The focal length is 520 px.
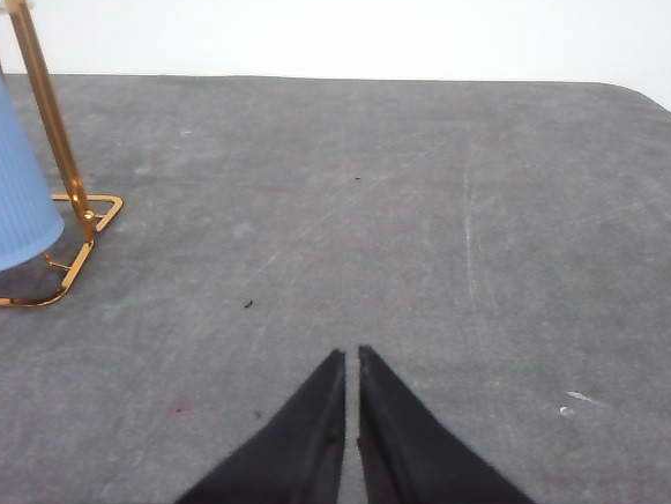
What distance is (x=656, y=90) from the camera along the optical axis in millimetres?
671

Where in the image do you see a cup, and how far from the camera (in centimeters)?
(4, 186), 26.0 centimeters

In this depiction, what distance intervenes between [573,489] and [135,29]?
2.180 ft

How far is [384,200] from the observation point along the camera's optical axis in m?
0.420

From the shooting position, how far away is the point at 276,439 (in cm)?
8.3

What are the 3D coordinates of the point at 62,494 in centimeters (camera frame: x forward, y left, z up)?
(21.7, 11.0, -9.8)

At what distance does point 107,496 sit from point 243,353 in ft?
0.294

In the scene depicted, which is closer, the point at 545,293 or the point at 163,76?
the point at 545,293

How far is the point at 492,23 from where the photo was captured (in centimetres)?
63.1

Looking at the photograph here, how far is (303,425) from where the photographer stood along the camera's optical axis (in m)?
0.087

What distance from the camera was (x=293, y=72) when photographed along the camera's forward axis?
2.206 ft

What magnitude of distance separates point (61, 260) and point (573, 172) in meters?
0.415

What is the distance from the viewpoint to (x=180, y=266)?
0.344 metres

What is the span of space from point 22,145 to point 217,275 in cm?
12.7

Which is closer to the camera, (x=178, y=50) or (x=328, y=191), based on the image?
(x=328, y=191)

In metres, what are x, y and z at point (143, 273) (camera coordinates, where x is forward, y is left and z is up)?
(0.338, 0.122, -0.014)

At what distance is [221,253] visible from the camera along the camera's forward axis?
1.168 feet

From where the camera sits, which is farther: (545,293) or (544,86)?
(544,86)
